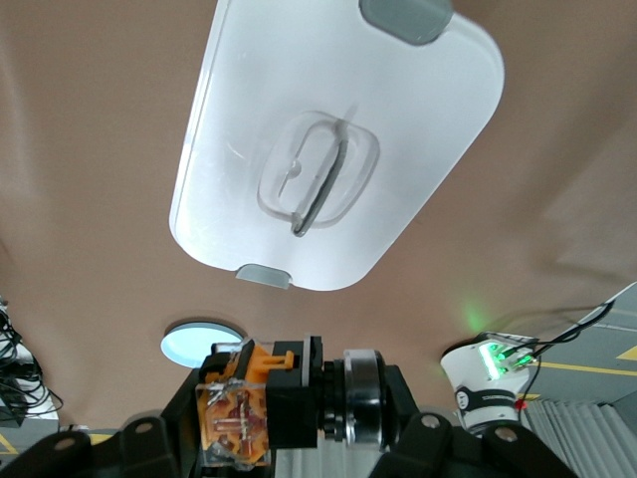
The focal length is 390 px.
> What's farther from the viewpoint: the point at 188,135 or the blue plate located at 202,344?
The blue plate located at 202,344, I'd say.
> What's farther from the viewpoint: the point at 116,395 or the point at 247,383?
The point at 116,395, I'd say.
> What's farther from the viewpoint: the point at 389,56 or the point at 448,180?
The point at 448,180, I'd say.
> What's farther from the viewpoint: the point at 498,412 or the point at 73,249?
The point at 498,412, I'd say.
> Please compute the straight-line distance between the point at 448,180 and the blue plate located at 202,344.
Roughly 0.592m in a straight line.
